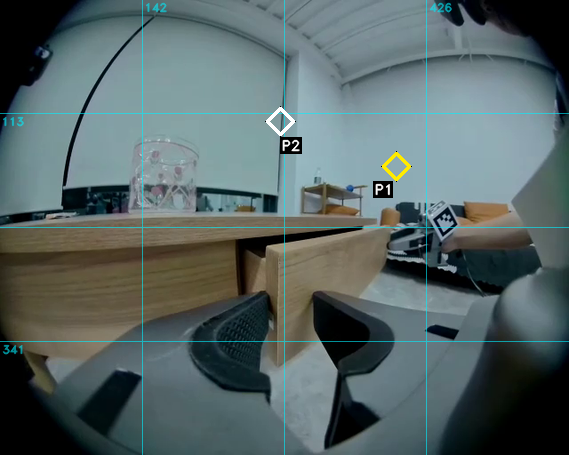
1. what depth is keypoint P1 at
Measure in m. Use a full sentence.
The estimated depth of keypoint P1 from the camera is 1.262 metres.
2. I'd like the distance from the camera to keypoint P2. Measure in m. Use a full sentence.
The image puts keypoint P2 at a depth of 1.180 metres.
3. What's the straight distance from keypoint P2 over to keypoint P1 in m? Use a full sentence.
Measured in 3D, the distance from keypoint P2 to keypoint P1 is 1.434 metres.
